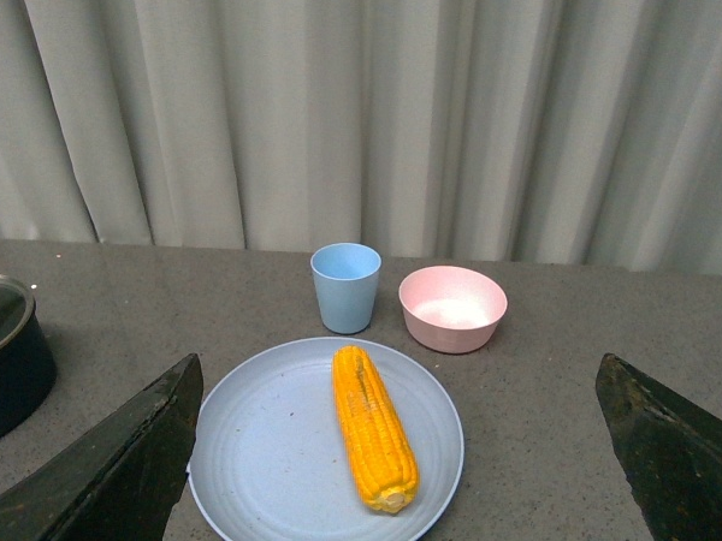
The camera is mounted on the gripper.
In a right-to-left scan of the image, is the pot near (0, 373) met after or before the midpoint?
after

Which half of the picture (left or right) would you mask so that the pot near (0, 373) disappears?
left

